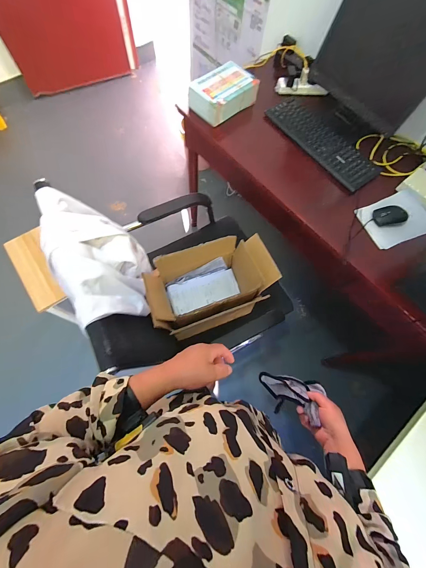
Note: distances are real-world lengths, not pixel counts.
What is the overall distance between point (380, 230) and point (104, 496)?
873mm

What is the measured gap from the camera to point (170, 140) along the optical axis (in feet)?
5.73

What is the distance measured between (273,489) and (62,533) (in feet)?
0.57

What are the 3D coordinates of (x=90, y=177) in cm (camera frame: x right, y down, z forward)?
(-91.2, -79.3, 187.3)

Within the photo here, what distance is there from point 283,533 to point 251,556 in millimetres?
47

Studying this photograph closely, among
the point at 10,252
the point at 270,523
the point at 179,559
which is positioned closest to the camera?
the point at 179,559

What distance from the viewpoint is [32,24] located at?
1500mm

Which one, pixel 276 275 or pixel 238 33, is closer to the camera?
pixel 276 275

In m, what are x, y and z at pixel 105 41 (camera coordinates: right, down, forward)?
(-0.724, -1.630, 1.690)

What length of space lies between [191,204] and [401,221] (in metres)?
0.66

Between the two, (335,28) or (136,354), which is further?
(335,28)

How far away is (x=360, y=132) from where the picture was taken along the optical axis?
0.85m

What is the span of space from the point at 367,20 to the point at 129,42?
1747mm

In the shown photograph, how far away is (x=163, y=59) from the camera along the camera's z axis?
1979 mm

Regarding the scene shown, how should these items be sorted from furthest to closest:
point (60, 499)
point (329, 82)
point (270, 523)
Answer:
point (329, 82) → point (270, 523) → point (60, 499)

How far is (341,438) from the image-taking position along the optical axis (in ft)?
1.53

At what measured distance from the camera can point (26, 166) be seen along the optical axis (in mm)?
1831

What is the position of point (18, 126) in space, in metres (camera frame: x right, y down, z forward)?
(-1.320, -1.065, 1.707)

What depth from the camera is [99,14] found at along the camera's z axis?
1.59 meters

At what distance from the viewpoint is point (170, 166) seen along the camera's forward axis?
1780 mm

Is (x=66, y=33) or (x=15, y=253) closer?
(x=15, y=253)

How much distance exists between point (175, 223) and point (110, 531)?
58.99 inches

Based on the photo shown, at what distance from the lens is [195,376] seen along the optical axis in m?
0.38
